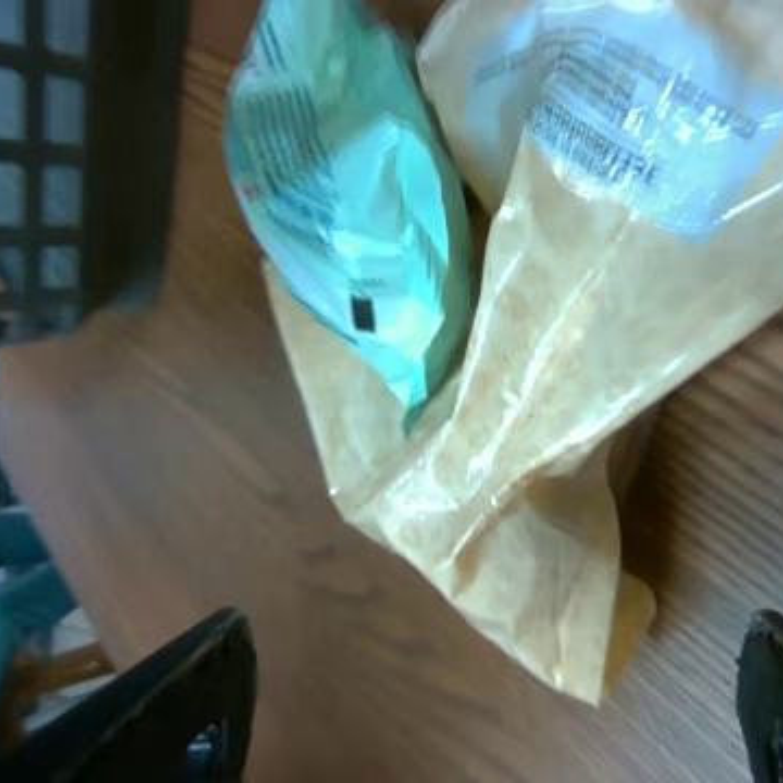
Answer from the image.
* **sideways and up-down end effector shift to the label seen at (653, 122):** right: 2.8 cm and up: 6.2 cm
